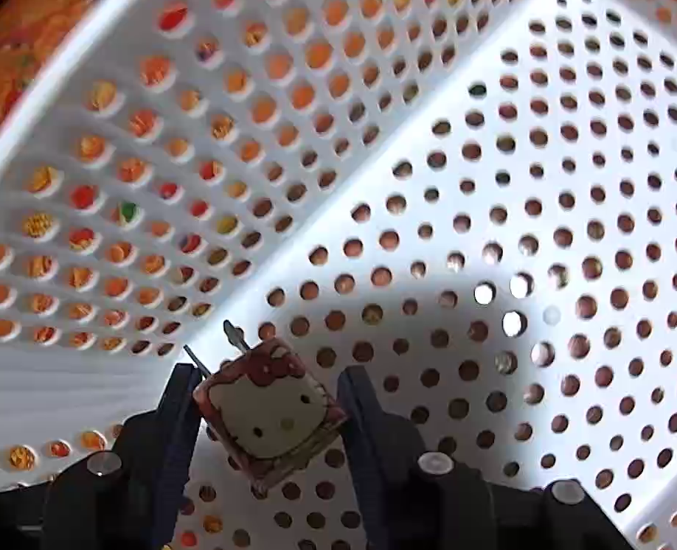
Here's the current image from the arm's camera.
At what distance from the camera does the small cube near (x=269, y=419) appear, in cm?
10.2 cm
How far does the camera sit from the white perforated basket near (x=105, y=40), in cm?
7.2 cm
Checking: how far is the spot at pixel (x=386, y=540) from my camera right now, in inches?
2.6 in
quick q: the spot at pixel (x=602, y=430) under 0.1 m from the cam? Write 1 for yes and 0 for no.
0
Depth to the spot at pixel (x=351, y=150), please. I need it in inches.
6.3 in
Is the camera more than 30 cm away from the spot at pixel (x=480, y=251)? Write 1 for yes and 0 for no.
0
